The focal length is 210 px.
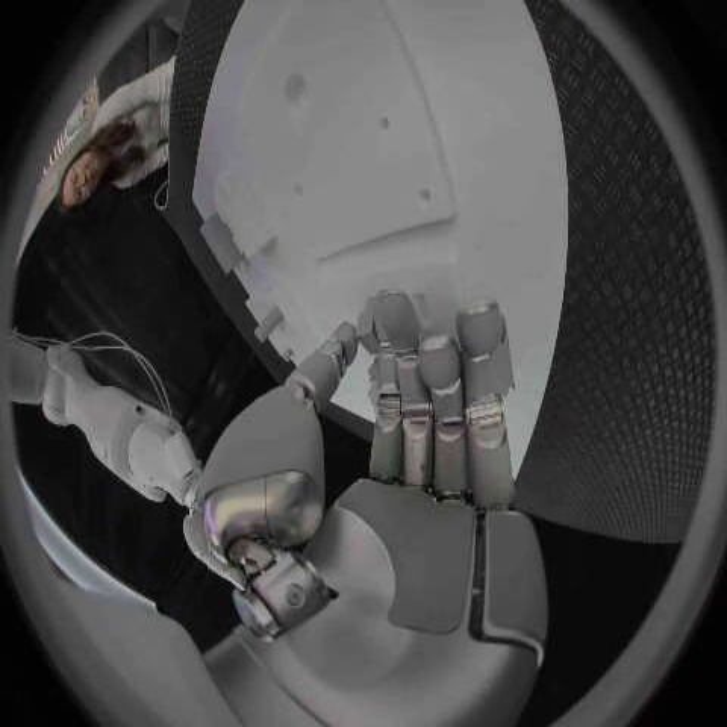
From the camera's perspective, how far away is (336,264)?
0.476 ft

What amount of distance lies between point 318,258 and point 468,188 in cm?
10.7

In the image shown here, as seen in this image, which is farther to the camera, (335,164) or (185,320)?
(185,320)

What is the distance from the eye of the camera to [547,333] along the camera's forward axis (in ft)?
0.279

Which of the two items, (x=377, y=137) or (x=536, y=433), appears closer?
(x=377, y=137)

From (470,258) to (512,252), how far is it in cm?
2.2

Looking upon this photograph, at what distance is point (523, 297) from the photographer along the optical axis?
84 millimetres

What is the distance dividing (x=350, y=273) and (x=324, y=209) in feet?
0.129

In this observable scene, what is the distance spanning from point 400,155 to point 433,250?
0.043 meters

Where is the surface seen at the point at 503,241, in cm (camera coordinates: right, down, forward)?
(6.4, -4.5, 7.6)

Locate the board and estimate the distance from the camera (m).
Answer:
[380,137], 0.069 m

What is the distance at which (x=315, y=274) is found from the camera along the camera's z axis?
0.166 m

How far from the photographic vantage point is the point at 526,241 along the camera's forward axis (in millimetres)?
69

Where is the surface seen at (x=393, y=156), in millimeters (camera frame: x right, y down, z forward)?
(12, -73, 73)

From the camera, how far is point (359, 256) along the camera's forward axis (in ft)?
0.424

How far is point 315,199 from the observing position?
0.109 m

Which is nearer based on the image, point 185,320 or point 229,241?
point 229,241

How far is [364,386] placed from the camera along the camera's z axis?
256 millimetres
